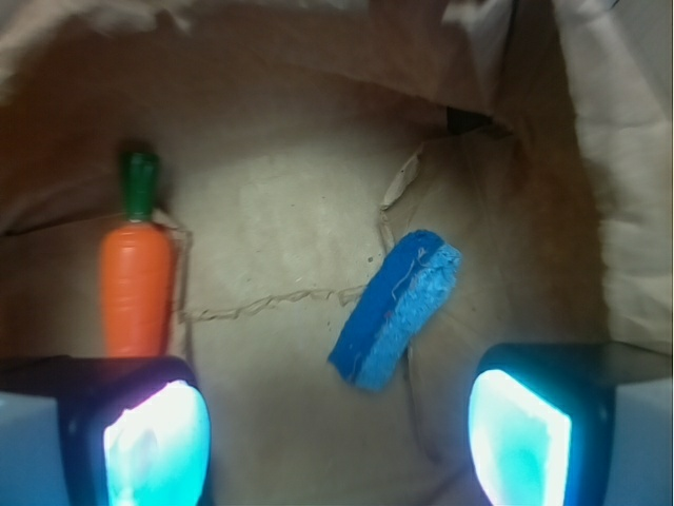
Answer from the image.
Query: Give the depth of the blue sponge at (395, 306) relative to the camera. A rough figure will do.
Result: 14 cm.
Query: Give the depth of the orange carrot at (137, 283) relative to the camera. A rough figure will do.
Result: 15 cm.
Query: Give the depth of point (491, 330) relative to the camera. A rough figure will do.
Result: 16 cm.
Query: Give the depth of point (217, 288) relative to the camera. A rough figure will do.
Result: 17 cm.
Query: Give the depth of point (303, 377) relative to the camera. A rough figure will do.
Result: 16 cm.
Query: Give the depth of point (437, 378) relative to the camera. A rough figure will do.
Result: 16 cm.
